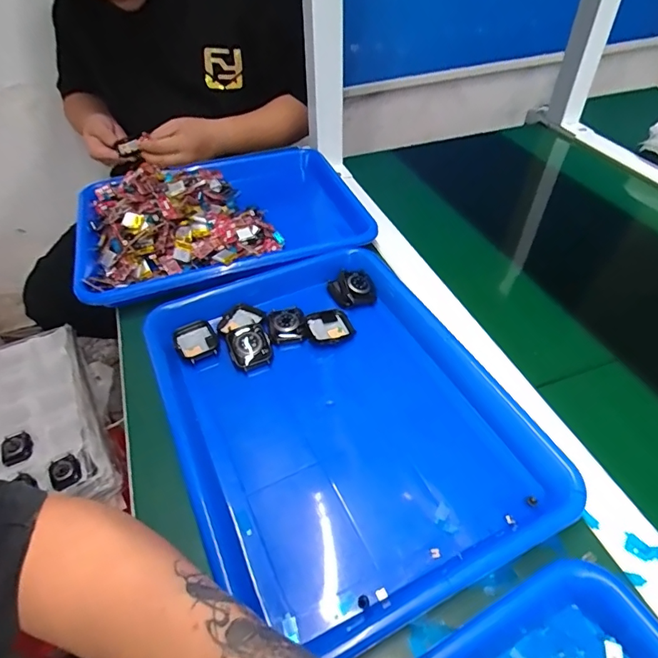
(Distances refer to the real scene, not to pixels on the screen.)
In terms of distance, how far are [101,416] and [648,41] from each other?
1.754 m

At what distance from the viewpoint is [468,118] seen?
139.8cm

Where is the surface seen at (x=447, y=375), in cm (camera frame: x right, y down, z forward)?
(10.9, 4.3, 42.0)

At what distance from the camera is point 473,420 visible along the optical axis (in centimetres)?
38.4

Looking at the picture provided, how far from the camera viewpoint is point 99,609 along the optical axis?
24.5cm

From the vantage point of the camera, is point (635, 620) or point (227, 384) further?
point (227, 384)

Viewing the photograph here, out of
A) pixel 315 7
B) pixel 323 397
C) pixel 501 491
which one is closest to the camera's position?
pixel 501 491

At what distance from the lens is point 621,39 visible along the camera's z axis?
1.304m

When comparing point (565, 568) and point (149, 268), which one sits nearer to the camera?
point (565, 568)

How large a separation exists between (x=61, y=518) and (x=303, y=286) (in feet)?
0.980

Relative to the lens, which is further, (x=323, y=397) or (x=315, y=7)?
(x=315, y=7)

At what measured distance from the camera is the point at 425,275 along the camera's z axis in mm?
524

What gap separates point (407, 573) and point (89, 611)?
189mm

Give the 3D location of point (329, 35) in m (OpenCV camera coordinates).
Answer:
(0.001, -0.362, 0.565)

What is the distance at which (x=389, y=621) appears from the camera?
26.2 centimetres

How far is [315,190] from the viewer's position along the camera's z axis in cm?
68.6

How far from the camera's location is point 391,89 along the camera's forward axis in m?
1.214

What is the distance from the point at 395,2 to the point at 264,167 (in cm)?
70.3

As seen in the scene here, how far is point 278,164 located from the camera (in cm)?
65.1

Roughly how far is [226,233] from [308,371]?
0.632 ft

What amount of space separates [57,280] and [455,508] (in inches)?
33.75

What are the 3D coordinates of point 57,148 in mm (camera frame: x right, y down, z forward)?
(-648, -430, 1090)

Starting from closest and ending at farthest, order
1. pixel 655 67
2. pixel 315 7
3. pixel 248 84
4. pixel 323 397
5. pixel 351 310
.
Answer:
pixel 323 397 < pixel 351 310 < pixel 315 7 < pixel 248 84 < pixel 655 67
